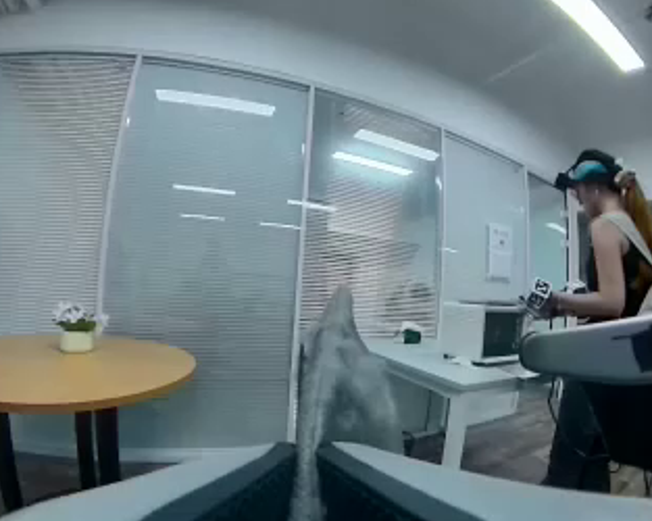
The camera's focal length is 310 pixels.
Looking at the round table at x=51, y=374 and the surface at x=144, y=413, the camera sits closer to the round table at x=51, y=374.
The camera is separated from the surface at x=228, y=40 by 1.80 metres.
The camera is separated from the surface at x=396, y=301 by 2.14 metres.
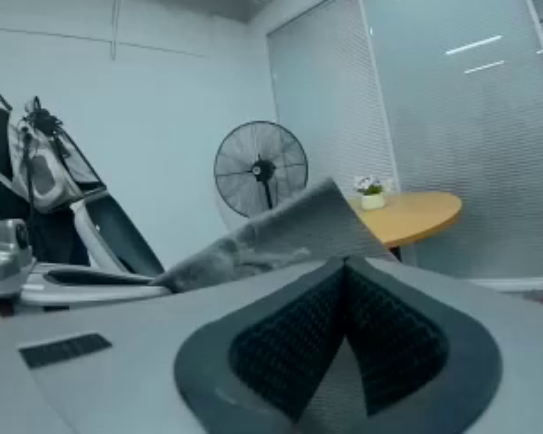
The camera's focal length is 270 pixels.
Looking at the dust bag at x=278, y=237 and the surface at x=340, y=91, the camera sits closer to the dust bag at x=278, y=237.
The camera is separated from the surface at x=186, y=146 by 2.14 metres.
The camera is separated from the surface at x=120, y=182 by 1.88 metres.
